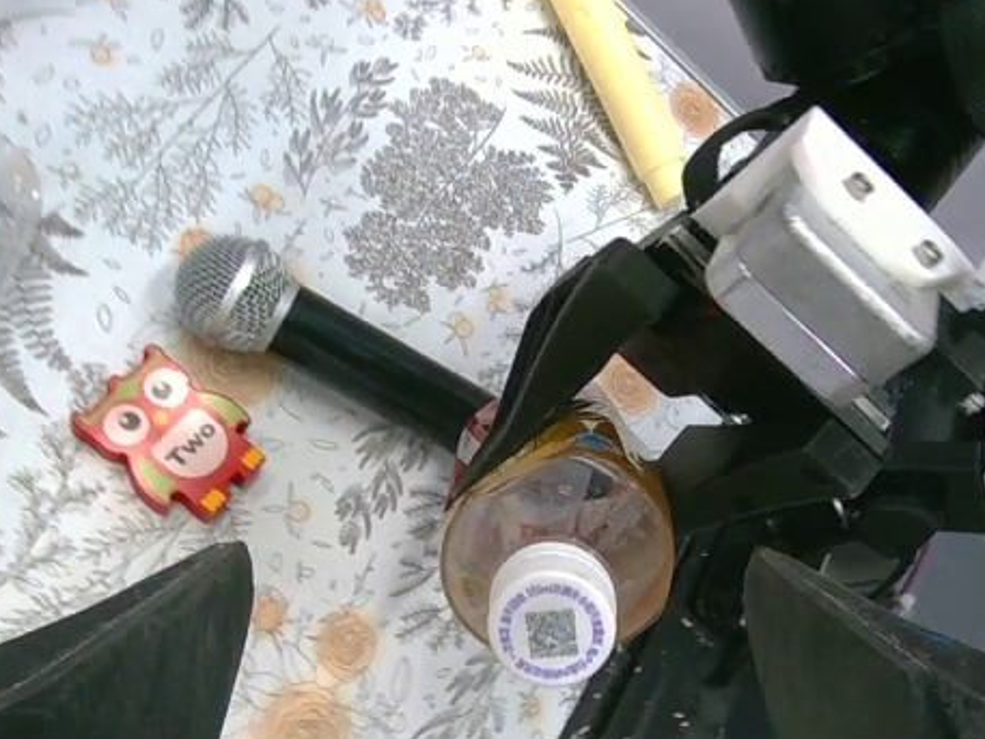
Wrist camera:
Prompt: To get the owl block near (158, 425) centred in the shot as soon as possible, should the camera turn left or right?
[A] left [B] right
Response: A

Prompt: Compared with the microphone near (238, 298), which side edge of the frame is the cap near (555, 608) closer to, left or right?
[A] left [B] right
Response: B

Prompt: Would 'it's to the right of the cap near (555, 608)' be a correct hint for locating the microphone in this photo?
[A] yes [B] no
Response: B

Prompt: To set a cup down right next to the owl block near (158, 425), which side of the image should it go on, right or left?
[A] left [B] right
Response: A

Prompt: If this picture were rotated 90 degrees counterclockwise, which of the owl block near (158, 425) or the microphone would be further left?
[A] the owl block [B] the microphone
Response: B

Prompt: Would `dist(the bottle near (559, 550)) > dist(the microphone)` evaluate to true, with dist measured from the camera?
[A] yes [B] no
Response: B

